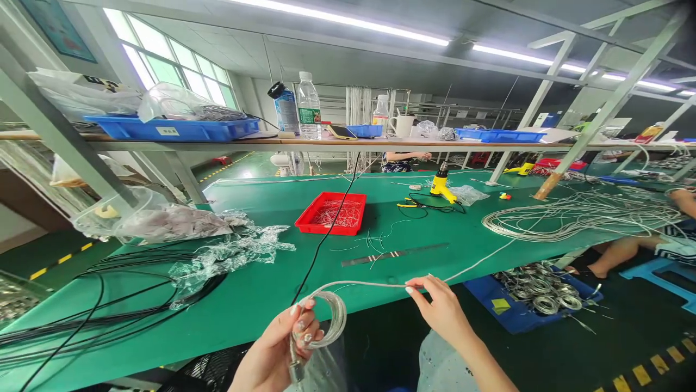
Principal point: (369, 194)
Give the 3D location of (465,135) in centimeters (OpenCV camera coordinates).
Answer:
(52.0, -42.5, 94.4)

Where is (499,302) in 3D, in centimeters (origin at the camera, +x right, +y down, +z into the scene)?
(74.4, 81.0, 99.7)

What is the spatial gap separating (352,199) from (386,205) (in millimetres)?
194

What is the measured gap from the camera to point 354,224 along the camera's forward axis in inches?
29.76

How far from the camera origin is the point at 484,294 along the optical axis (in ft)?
3.585

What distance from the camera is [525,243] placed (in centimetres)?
67.5

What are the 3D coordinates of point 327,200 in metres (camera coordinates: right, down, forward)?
(-0.230, 0.041, 0.965)

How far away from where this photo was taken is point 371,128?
0.655 meters

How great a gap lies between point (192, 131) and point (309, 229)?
492 mm

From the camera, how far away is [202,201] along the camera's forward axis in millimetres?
863

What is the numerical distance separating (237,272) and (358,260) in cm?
34.5

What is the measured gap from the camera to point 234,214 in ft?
2.560

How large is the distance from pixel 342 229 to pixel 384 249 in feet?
0.601

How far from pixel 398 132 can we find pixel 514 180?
5.263 feet

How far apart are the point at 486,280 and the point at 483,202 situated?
0.638 metres

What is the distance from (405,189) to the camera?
119.5 centimetres

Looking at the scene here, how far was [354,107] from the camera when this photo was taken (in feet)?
7.369

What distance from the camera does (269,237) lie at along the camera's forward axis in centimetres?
63.5
